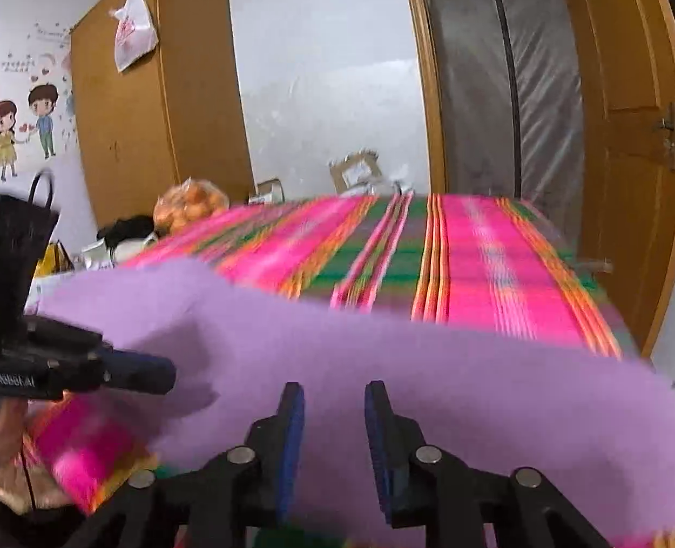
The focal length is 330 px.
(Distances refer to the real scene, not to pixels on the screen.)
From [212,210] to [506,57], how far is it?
1615mm

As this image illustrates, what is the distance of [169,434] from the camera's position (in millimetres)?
166

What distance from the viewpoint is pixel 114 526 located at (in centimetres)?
4.3

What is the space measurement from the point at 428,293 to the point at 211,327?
196 millimetres

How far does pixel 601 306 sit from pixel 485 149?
1.582m

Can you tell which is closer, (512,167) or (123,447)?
(123,447)

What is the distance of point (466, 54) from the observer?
53.64 inches

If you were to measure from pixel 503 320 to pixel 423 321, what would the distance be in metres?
0.066

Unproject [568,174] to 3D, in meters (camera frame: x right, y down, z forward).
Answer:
(1.238, -0.567, 1.422)

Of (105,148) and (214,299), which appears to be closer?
(214,299)

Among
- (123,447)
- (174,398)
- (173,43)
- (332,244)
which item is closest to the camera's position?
(123,447)

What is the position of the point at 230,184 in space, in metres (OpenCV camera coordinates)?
(-0.540, -0.462, 1.589)

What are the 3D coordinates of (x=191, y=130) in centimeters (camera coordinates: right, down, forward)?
(-64.5, -65.8, 129.4)

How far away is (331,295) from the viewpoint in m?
0.315

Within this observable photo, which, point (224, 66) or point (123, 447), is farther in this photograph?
point (224, 66)

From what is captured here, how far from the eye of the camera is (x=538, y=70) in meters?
1.260

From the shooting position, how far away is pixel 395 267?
1.178ft

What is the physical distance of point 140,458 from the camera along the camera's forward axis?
0.483ft

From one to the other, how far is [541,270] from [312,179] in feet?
4.887

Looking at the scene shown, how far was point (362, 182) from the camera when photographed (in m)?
1.421

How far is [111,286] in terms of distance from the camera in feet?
1.352

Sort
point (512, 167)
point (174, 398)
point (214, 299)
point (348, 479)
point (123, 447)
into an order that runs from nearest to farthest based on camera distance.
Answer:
point (348, 479), point (123, 447), point (174, 398), point (214, 299), point (512, 167)

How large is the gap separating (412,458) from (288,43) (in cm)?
181.9
